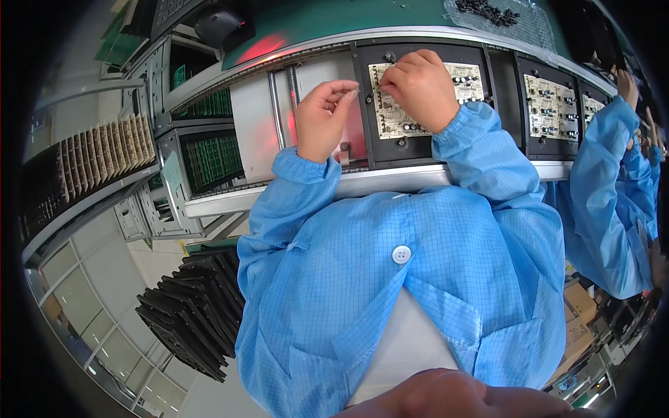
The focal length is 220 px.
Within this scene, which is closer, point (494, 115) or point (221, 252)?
point (494, 115)

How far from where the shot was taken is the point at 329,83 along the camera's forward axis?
0.866 feet

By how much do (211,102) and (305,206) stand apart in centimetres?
58.5

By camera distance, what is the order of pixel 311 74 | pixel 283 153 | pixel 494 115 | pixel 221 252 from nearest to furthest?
pixel 494 115 → pixel 283 153 → pixel 311 74 → pixel 221 252

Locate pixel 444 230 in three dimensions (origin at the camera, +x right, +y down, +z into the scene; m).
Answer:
(0.103, 0.021, 0.209)

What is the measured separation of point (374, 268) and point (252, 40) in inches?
17.80

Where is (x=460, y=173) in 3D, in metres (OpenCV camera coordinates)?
(0.182, -0.059, 0.307)

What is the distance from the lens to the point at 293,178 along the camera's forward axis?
0.297 m

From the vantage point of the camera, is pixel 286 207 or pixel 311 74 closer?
pixel 286 207

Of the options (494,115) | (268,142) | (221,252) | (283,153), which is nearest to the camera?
(494,115)

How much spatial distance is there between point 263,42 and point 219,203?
14.10 inches

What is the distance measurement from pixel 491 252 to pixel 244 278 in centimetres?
40.0

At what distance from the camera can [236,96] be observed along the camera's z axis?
1.410 ft

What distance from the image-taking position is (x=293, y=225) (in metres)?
0.355

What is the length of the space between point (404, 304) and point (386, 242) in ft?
0.232

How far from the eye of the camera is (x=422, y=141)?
13.60 inches

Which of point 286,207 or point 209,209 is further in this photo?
point 209,209

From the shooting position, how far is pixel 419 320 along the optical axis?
6.98 inches

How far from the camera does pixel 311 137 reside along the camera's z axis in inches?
11.38

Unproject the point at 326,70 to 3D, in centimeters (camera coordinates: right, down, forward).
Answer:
(-4.6, -31.4, 40.7)

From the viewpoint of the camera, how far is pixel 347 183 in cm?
37.4

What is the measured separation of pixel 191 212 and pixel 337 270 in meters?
0.449

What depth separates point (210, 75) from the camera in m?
0.308
